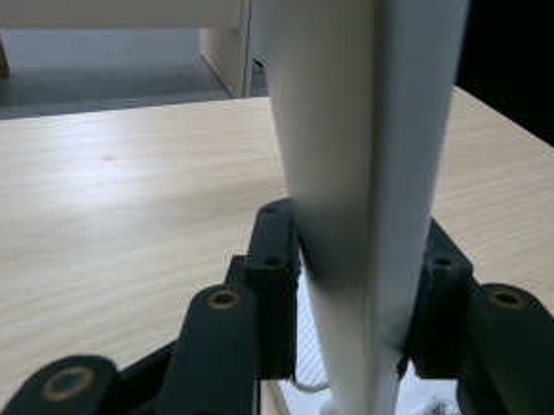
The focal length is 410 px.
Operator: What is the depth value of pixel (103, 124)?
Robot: The camera is 41.8 centimetres from pixel (103, 124).
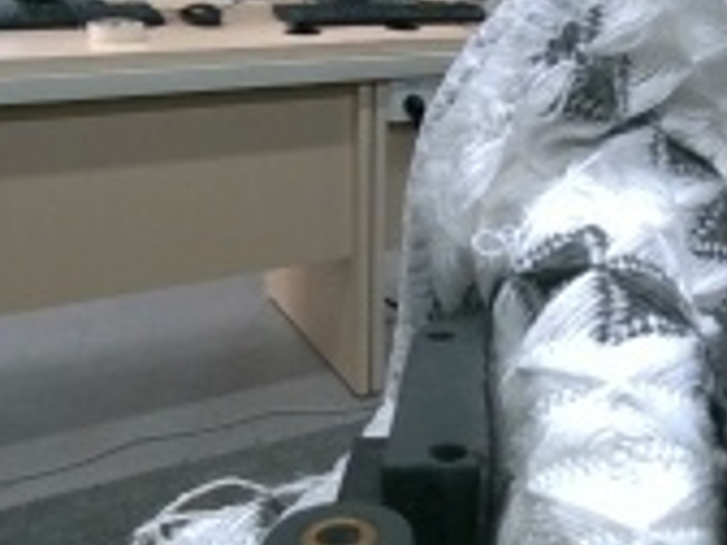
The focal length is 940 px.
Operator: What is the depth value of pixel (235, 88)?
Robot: The camera is 159.8 centimetres from pixel (235, 88).
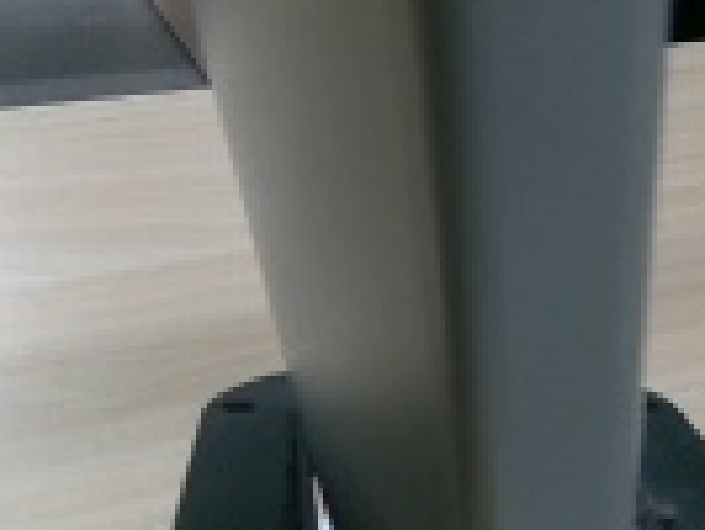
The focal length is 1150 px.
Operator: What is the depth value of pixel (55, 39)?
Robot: The camera is 197.8 centimetres from pixel (55, 39).
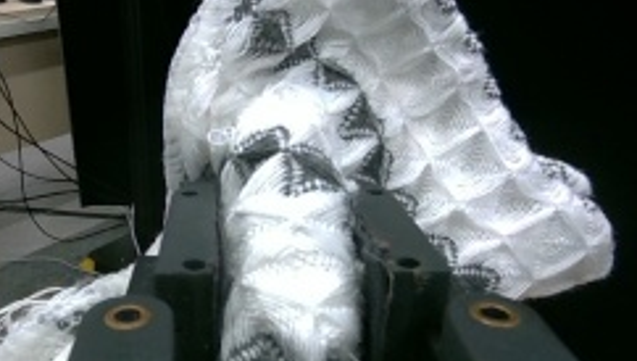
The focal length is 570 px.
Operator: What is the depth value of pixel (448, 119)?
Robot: The camera is 13.7 centimetres from pixel (448, 119).
